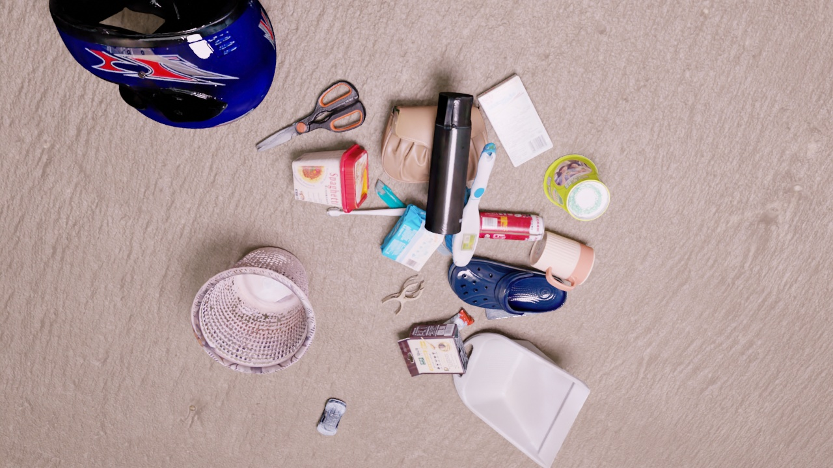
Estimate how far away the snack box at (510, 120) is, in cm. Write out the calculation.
Edge pixels: (496, 85), (535, 157)
Real span parallel to the image plane ≈ 15.6 cm
Apparent span = √((535 − 496)² + (157 − 85)²) = 82 px
Focal length ≈ 600 px
Distance from the camera = focal length × real span ÷ apparent span = 600 × 15.6 ÷ 82 = 114.1 cm
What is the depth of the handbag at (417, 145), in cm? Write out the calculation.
Edge pixels: (381, 141), (488, 141)
Real span parallel to the image plane ≈ 19.9 cm
Apparent span = 488 − 381 = 107 px
Distance from the camera = focal length × real span ÷ apparent span = 600 × 19.9 ÷ 107 = 111.6 cm
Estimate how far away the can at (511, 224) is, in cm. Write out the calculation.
Edge pixels: (479, 224), (544, 228)
Real span parallel to the image plane ≈ 13.0 cm
Apparent span = √((544 − 479)² + (228 − 224)²) = 65 px
Distance from the camera = focal length × real span ÷ apparent span = 600 × 13.0 ÷ 65 = 120.0 cm
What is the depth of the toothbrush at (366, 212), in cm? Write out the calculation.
Edge pixels: (326, 211), (404, 211)
Real span parallel to the image plane ≈ 15.7 cm
Apparent span = 404 − 326 = 78 px
Distance from the camera = focal length × real span ÷ apparent span = 600 × 15.7 ÷ 78 = 120.8 cm
